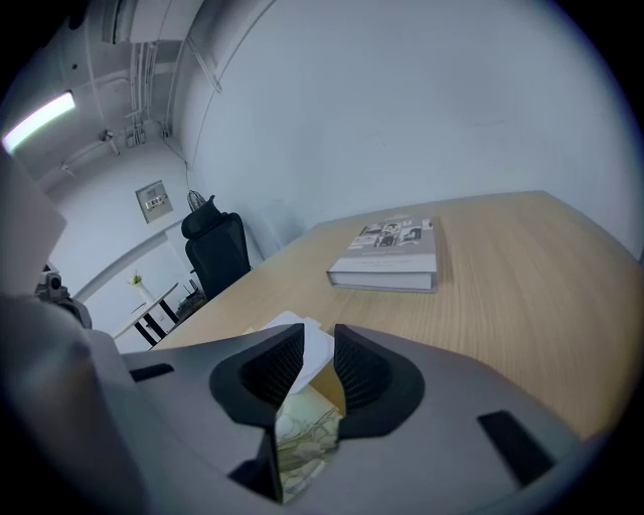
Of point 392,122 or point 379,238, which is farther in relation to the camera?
point 392,122

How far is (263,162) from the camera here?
882 mm

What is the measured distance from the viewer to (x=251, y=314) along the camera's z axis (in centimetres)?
29.4

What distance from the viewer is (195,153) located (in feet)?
4.681

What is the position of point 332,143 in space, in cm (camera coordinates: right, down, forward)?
(5.9, -48.3, 58.8)

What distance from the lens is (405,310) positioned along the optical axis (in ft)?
0.557

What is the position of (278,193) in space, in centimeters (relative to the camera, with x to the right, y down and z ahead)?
(-27.2, -38.8, 95.1)

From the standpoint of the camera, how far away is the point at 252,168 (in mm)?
972

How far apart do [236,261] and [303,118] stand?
812mm

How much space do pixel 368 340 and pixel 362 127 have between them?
27.30 inches

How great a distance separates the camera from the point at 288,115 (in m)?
0.613

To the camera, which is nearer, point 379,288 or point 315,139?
point 379,288

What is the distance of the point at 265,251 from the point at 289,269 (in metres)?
1.118

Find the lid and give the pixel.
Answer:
[314,354]

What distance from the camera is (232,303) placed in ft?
1.219

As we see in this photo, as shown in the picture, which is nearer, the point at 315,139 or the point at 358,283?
the point at 358,283

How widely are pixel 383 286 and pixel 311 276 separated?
0.174 meters

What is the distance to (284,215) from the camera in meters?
1.025
